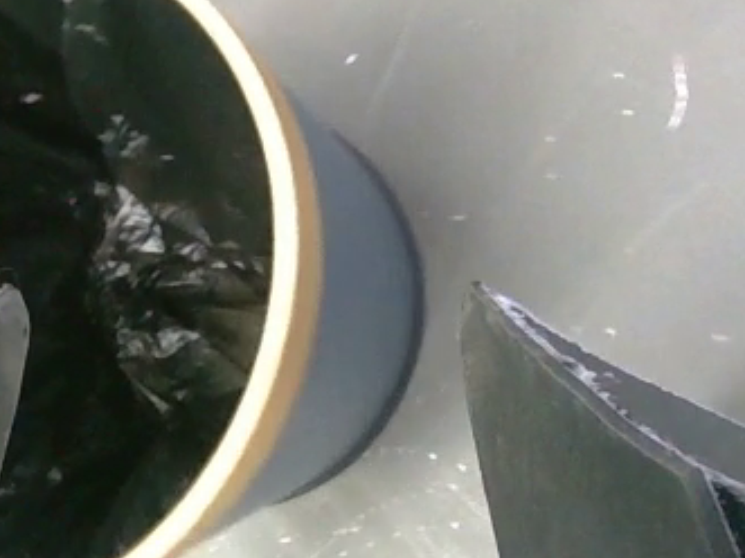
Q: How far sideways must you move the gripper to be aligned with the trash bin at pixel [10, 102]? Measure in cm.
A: 10.8 left
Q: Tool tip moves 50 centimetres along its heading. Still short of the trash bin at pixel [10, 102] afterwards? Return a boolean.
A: False
